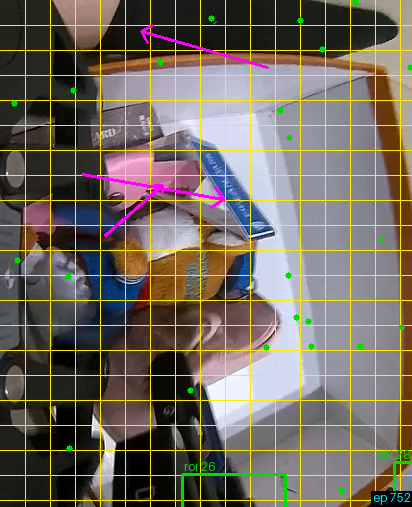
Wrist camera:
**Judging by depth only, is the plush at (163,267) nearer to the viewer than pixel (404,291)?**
yes

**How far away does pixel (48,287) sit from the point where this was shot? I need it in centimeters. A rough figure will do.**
14

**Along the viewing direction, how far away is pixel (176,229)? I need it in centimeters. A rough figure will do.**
17

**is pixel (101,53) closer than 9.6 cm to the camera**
no

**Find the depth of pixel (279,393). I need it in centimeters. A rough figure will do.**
29

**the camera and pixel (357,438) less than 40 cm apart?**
yes

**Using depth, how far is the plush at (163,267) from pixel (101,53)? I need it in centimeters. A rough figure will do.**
15

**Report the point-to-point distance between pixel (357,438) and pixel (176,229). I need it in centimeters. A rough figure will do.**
24

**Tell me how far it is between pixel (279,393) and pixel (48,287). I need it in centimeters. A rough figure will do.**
22

